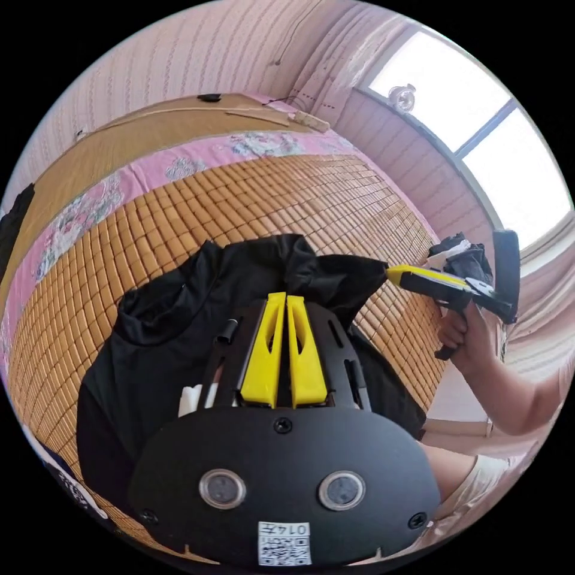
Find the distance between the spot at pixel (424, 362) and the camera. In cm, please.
40.6 centimeters
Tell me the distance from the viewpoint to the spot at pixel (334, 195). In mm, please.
491 millimeters
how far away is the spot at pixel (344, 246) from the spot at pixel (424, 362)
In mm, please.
442 millimeters
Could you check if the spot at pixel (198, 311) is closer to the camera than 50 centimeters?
yes
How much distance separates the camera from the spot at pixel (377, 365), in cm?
33.3 centimeters
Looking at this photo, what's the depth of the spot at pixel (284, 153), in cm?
49.8 centimeters
